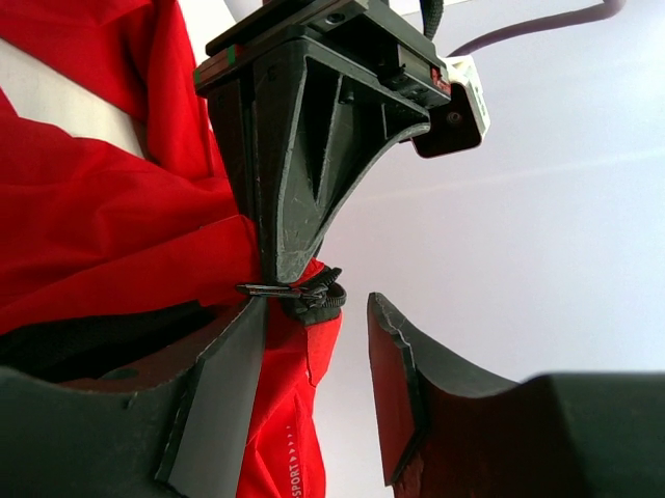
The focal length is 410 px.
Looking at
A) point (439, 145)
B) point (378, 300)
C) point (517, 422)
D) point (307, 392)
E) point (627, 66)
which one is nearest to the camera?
point (517, 422)

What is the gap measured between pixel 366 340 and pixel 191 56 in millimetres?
577

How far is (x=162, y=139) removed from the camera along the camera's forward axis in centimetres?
37.4

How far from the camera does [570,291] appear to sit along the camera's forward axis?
0.73 meters

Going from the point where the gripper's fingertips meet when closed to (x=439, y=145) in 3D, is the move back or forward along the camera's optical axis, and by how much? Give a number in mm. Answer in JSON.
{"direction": "forward", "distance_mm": 101}

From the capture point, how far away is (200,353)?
0.09m

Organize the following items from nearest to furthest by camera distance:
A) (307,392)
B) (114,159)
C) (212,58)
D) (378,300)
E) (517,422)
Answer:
(517,422) → (378,300) → (212,58) → (114,159) → (307,392)

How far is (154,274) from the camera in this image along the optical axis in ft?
0.49

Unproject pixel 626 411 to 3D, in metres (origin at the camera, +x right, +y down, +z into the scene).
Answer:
(0.024, 0.013, 0.033)

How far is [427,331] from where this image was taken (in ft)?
2.53

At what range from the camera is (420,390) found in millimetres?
66

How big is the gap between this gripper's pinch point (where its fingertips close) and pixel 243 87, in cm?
8.5

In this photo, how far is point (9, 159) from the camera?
204 mm

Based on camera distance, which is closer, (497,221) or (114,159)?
(114,159)

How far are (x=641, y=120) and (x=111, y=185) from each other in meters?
0.89

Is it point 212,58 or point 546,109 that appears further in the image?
point 546,109

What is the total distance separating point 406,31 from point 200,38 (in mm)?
518

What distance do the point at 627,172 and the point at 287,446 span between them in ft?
2.53

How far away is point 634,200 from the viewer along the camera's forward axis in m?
0.73

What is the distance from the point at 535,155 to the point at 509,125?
7.8cm

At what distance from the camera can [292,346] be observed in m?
0.17

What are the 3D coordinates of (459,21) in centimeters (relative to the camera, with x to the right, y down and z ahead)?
(25.7, -47.5, 81.6)

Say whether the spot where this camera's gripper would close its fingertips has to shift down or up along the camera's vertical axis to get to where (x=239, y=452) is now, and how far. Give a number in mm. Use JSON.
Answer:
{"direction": "down", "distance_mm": 37}

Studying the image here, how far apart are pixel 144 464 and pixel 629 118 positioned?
3.124 feet

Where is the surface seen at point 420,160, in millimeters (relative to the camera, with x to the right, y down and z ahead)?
(176, -191, 817)

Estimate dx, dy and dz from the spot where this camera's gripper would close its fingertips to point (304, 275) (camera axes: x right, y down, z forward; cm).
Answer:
(-0.4, -0.9, 0.8)
